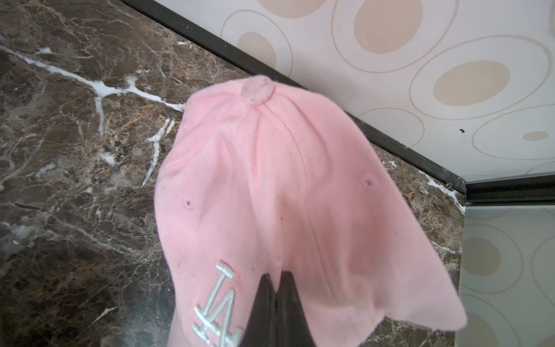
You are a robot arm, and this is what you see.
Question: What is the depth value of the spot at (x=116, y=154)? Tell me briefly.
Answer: Close to 188 millimeters.

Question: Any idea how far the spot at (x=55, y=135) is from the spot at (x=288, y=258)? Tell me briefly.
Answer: It comes to 234 millimeters.

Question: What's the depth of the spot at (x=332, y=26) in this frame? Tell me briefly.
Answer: Roughly 206 millimeters from the viewpoint.

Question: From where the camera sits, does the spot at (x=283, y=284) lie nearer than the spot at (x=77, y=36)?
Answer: yep

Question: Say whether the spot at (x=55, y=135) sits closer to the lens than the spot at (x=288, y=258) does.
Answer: nope

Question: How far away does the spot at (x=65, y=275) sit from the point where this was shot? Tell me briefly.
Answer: Around 164 millimeters.

